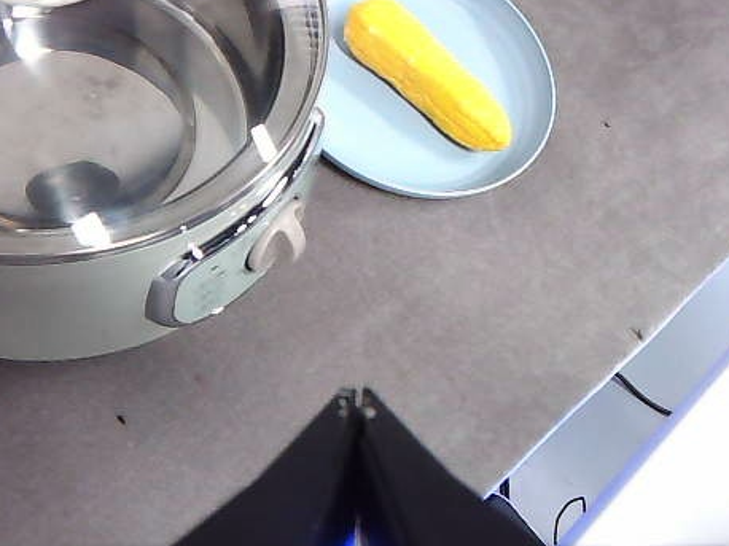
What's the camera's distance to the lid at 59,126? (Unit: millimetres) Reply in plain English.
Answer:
The lid at 59,126 is at a depth of 378 mm.
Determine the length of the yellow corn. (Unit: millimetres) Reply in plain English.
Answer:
Tip to tip, the yellow corn measures about 130 mm.
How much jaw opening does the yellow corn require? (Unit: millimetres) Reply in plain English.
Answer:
To grasp the yellow corn, the gripper must open about 40 mm.
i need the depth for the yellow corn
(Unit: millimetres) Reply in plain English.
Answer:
From the look of it, the yellow corn is 462 mm from the camera.
